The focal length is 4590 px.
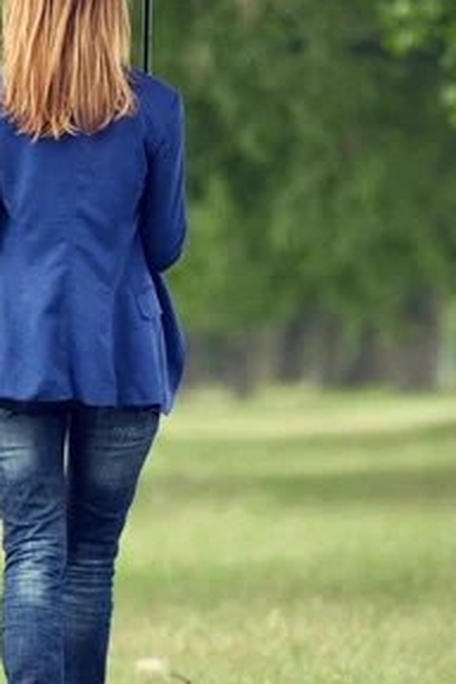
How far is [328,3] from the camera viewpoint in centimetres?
4326

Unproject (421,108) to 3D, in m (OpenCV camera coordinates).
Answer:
(2.18, -2.63, 51.68)

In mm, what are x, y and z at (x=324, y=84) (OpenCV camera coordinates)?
(971, -2602, 46359)

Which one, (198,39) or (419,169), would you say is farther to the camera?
(419,169)

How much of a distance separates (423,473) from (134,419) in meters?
38.5

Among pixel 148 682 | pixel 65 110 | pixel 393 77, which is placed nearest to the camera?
pixel 65 110

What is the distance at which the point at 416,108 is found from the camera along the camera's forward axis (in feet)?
170

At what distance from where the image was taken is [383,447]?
64462 mm

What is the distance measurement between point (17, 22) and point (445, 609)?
39.1 ft

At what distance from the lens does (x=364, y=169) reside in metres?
50.3

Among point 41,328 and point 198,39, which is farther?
point 198,39

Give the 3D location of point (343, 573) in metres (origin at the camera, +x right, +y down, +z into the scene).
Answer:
(0.72, 1.44, 28.61)

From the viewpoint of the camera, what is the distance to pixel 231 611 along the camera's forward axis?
80.2ft

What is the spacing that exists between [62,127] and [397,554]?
1883cm

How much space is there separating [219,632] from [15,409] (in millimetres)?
9861

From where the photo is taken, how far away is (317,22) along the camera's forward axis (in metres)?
42.9

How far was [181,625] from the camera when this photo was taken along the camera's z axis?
2300cm

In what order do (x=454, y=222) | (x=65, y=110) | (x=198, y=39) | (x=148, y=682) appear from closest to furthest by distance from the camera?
(x=65, y=110) → (x=148, y=682) → (x=198, y=39) → (x=454, y=222)

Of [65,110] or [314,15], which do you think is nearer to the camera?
[65,110]

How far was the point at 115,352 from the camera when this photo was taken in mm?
12382

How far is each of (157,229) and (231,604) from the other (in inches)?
506

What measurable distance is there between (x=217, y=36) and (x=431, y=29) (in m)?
8.01

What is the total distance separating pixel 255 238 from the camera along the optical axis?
66.1m
